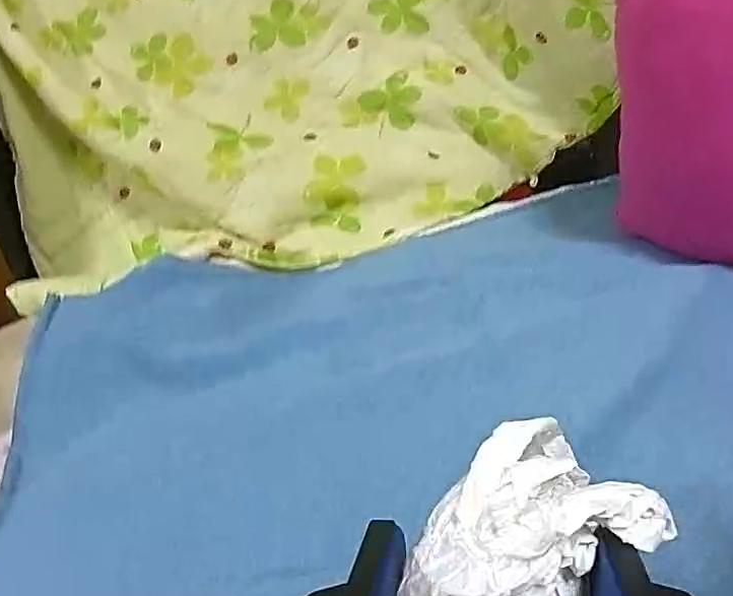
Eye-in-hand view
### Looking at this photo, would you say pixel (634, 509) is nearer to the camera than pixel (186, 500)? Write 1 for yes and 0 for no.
1

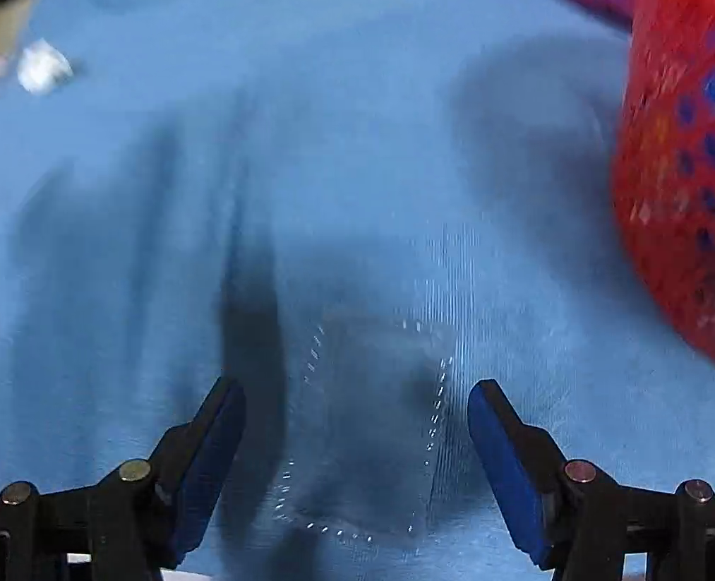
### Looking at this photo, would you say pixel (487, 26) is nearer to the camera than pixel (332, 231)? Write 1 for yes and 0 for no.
0

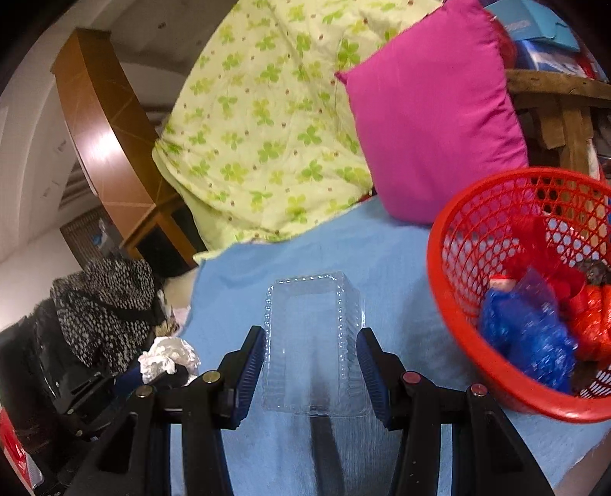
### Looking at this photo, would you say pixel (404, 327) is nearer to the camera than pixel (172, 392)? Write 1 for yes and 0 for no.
0

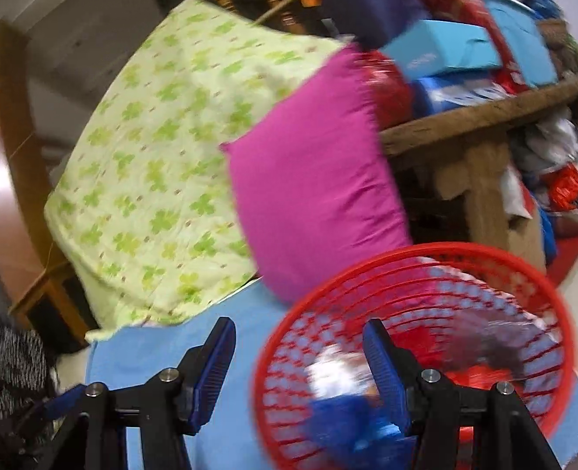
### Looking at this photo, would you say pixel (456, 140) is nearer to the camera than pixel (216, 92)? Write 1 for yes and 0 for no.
1

